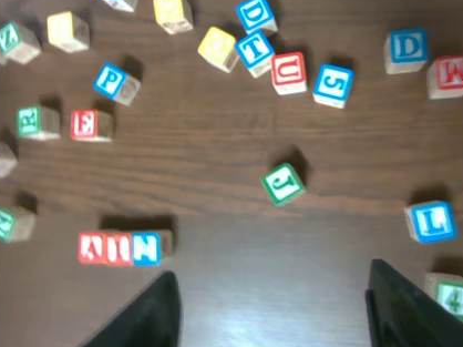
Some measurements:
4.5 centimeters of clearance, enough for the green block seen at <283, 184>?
yes

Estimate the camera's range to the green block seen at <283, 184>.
roughly 33.3 centimeters

